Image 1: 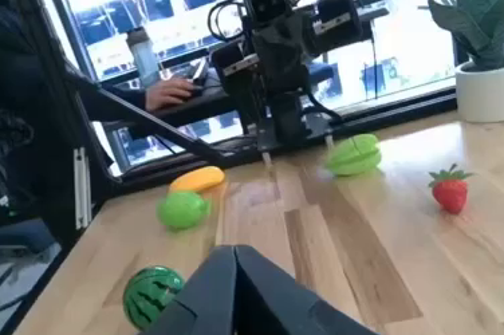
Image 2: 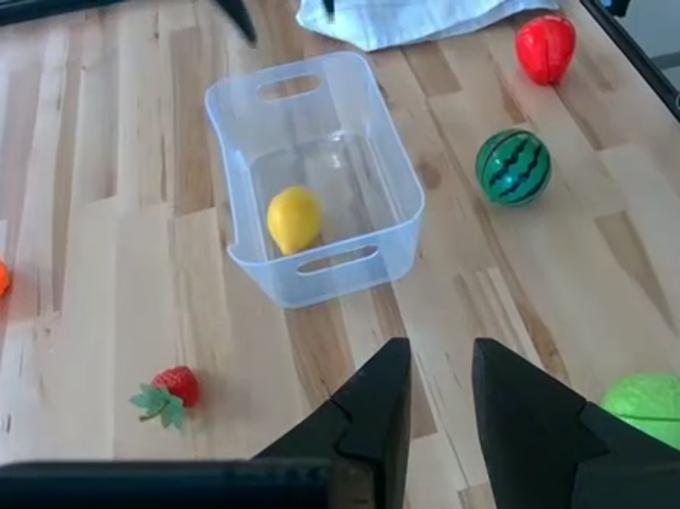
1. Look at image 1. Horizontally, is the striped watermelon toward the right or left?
left
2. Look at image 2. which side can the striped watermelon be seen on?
right
